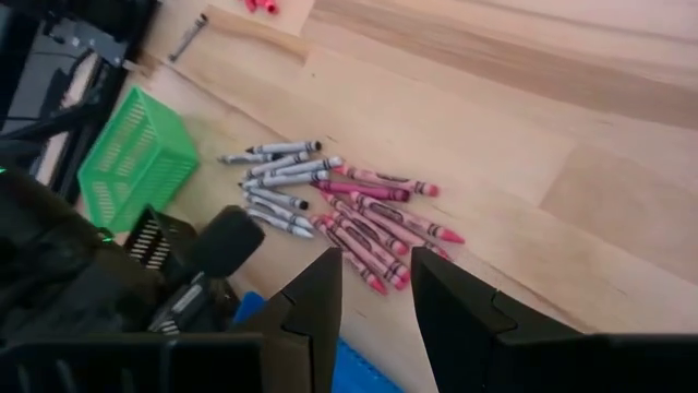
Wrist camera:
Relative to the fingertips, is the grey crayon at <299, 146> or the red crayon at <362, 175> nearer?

red crayon

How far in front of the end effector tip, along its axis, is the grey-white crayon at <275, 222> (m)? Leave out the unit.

0.205

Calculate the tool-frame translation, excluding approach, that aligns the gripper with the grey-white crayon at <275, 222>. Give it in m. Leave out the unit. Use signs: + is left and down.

0.077, 0.080

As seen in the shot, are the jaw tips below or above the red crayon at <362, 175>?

below

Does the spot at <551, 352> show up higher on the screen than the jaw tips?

no

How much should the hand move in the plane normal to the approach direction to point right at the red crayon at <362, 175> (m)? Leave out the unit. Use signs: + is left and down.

-0.002, 0.027

